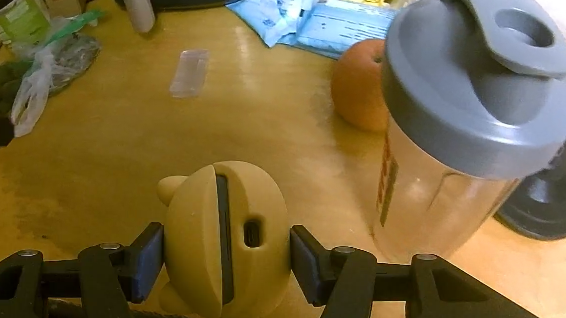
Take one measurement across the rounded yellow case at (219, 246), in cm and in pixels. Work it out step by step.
Physical size ≈ 4.4 cm
Endpoints: (164, 252), (289, 240)
Size in the image = √((289 - 164)² + (252 - 240)²) = 126 px
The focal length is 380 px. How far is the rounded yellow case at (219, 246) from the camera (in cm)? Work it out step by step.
Depth = focal length × physical size / size in the image = 380 × 4.4 / 126 = 13.3 cm
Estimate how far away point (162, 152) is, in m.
0.35
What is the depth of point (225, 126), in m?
0.35
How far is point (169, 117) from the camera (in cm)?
37.6
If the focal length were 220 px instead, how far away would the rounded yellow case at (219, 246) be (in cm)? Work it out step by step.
Depth = focal length × physical size / size in the image = 220 × 4.4 / 126 = 7.7 cm
